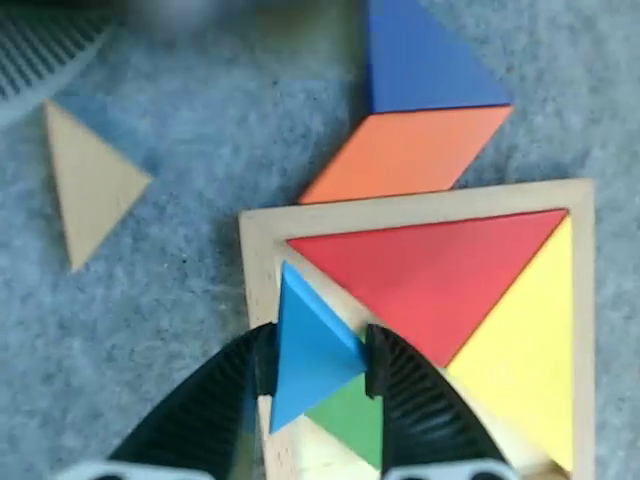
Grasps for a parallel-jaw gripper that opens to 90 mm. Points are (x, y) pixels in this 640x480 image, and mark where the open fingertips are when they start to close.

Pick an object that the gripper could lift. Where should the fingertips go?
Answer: [[31, 198], [172, 166]]

